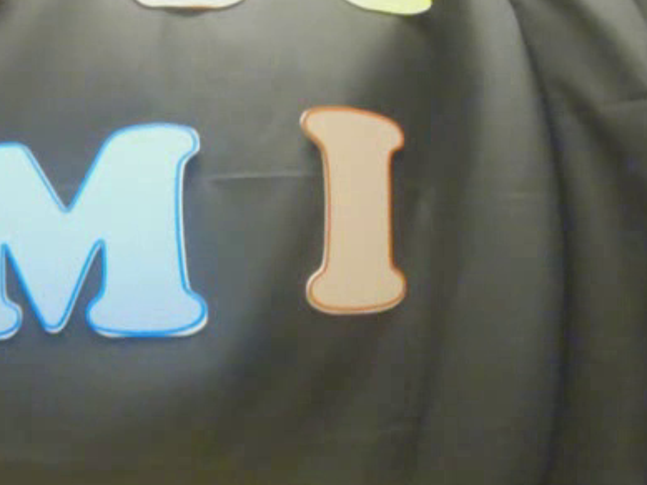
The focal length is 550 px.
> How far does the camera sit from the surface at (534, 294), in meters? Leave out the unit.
0.764
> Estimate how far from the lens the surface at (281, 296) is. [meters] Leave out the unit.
0.676
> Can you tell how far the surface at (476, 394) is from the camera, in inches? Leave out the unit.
28.5
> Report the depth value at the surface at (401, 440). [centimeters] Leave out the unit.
70.7
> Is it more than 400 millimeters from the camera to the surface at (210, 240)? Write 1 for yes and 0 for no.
1
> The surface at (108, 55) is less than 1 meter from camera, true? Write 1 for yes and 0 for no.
1
